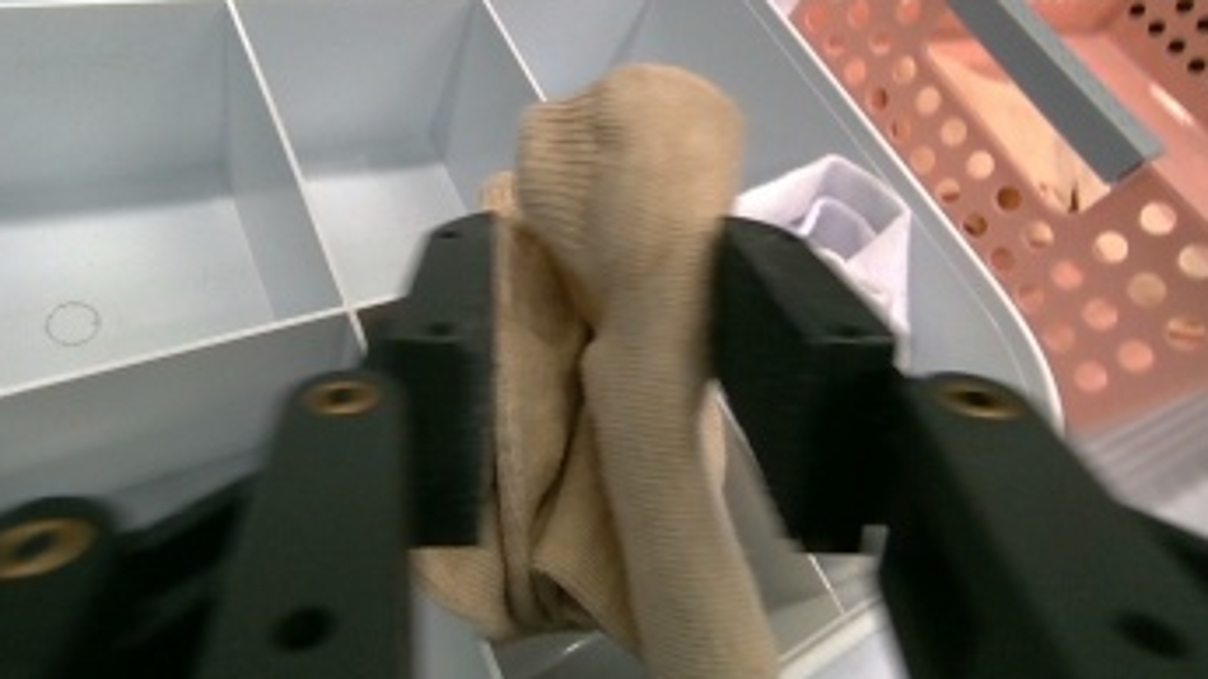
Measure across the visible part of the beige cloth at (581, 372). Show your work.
Physical size ≈ 6.7 cm
Opposite edges: (563, 103), (598, 624)
Apparent size = √((598 − 563)² + (624 − 103)²) = 522 px
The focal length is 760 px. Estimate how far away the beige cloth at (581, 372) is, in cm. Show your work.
Distance = focal length × physical size / apparent size = 760 × 6.7 / 522 = 9.8 cm
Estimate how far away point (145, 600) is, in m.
0.06
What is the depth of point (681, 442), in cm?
9.2
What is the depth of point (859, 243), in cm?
17.5
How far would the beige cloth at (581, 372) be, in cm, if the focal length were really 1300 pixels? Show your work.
Distance = focal length × physical size / apparent size = 1300 × 6.7 / 522 = 16.7 cm
